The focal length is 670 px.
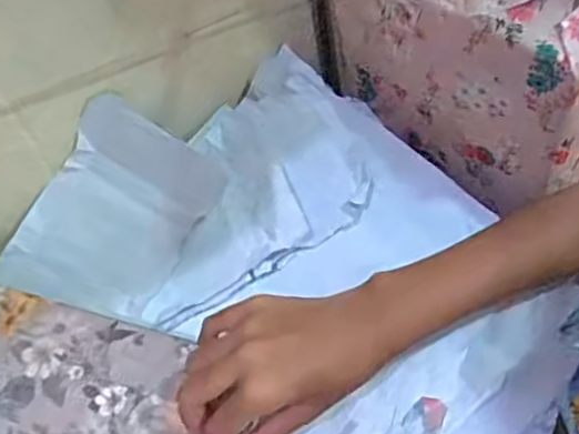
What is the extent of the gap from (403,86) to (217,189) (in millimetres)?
173

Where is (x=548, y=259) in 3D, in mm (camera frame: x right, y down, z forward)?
(172, 28, 433)

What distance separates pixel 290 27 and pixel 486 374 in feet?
1.03

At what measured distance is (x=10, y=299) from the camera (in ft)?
1.64

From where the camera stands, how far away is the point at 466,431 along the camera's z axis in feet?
1.50

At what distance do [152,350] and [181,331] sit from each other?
0.08 metres

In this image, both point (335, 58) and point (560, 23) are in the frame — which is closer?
point (560, 23)

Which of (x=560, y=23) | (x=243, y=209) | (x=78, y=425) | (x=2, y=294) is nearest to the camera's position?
(x=560, y=23)

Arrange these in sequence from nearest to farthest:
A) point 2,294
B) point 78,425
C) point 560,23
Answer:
point 560,23 < point 78,425 < point 2,294

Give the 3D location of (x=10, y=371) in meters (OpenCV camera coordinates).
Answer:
(-0.181, 0.100, 0.471)

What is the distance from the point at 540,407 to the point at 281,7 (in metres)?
0.36

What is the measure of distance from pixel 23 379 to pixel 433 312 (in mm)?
270

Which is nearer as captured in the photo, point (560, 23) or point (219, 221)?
point (560, 23)

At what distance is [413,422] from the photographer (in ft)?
1.53

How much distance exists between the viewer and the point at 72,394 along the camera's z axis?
1.506ft

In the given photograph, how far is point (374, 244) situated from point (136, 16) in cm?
25.7

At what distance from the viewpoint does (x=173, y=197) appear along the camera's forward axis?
0.57 metres

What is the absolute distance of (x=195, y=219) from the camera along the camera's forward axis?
568 mm

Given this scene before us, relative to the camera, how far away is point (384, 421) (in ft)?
1.55

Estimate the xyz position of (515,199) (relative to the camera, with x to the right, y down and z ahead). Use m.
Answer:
(0.178, -0.014, 0.515)

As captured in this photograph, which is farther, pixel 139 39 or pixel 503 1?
pixel 139 39

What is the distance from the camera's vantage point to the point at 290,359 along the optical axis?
1.274 ft

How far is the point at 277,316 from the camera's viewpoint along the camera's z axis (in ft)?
1.31
